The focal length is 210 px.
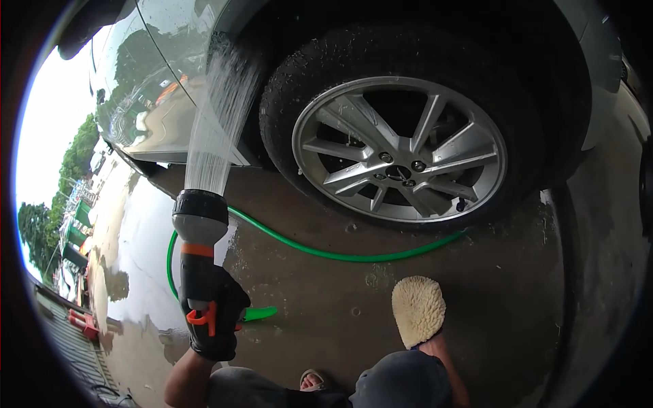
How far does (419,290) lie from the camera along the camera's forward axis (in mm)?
480

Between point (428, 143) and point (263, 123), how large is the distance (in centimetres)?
33.0

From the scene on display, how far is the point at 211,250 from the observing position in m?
0.160

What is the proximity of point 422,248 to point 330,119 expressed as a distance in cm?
49.4

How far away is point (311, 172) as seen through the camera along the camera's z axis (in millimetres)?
526

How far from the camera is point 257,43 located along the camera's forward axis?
0.830 ft

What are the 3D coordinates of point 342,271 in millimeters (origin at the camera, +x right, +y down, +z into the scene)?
(20, 272, 660)

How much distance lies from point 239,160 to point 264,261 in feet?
1.311

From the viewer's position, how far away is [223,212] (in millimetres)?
172

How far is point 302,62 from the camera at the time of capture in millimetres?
252

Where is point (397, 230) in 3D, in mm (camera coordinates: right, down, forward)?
(200, 135, 665)

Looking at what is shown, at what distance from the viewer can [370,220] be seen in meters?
0.725

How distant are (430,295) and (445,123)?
405mm

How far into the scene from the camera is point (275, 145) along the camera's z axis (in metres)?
0.437

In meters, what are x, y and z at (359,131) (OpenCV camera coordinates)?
(0.042, -0.105, 0.369)

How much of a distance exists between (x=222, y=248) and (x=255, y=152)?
0.568 m

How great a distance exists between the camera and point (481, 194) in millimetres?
402
